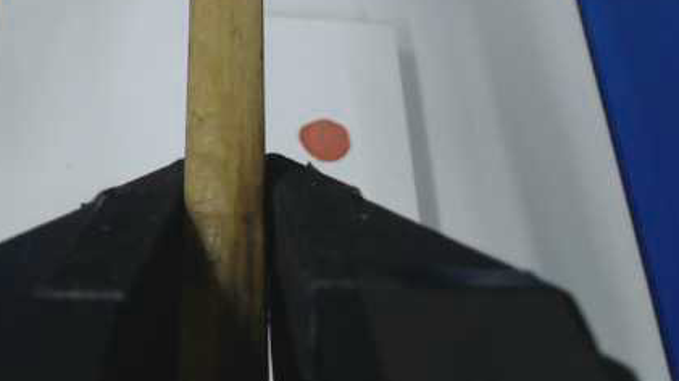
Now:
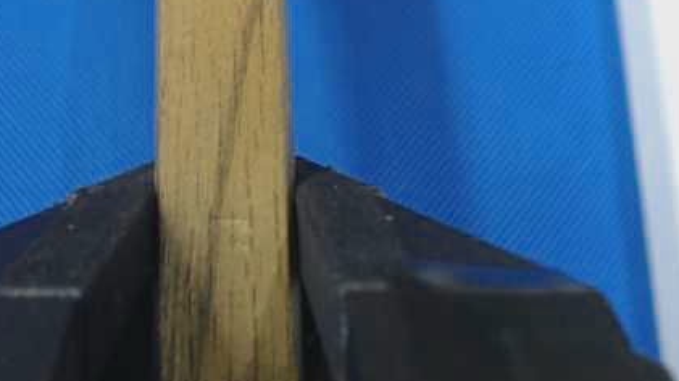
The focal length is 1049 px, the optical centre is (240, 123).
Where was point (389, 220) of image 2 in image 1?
on the gripper
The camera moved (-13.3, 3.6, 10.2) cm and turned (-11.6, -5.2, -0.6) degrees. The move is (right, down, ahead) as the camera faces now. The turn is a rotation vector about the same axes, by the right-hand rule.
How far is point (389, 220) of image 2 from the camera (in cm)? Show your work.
In image 1: it moves with the camera, so can't triangulate
Depth: about 11.0 cm
